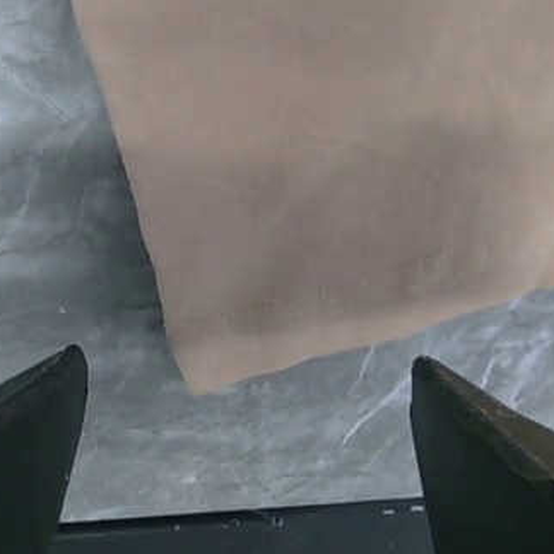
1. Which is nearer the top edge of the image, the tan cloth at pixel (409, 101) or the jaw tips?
the tan cloth at pixel (409, 101)
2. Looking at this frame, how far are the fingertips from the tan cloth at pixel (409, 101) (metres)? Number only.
0.071
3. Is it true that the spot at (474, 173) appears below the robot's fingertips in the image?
no
